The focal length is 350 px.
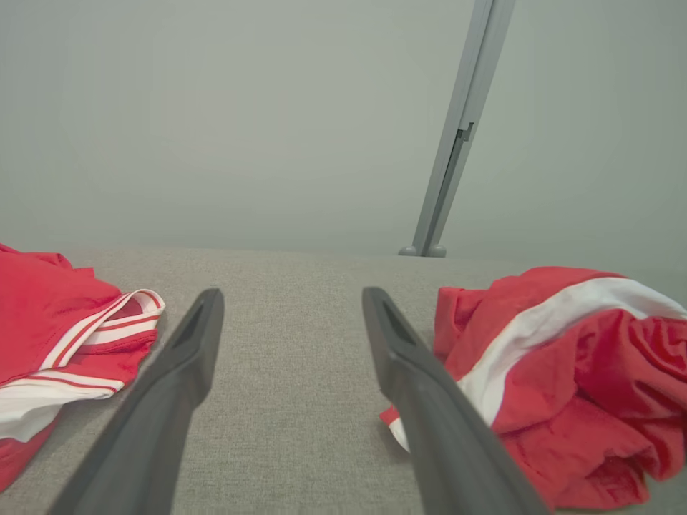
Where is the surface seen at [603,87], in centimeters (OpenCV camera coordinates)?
(48.4, -31.7, 70.5)

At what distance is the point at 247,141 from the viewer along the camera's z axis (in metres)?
0.646

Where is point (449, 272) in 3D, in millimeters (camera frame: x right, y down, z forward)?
(130, 19, 456)

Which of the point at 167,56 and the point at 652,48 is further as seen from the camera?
the point at 652,48

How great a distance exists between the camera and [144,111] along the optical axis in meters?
0.589

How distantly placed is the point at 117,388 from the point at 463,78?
70.6cm

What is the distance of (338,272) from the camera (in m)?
0.422

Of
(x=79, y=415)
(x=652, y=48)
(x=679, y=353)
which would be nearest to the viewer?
(x=79, y=415)

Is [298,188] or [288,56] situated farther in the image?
[298,188]

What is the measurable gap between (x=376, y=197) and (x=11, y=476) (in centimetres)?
67.8

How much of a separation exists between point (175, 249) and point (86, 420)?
26.6 cm

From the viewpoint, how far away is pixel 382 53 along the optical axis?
24.23 inches

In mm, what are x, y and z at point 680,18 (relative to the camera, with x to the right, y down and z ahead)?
(593, -422, 655)

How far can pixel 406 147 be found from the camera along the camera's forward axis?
702mm

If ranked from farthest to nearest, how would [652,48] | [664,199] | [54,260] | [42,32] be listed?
[664,199]
[652,48]
[42,32]
[54,260]

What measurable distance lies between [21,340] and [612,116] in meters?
0.968

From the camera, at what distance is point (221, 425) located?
21.9 cm

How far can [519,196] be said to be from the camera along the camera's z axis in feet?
2.624

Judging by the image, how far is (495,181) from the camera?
77.7 cm

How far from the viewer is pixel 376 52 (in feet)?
2.010

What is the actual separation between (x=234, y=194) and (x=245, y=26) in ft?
0.937

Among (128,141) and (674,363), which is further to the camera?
(128,141)

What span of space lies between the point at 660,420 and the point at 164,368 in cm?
28.5
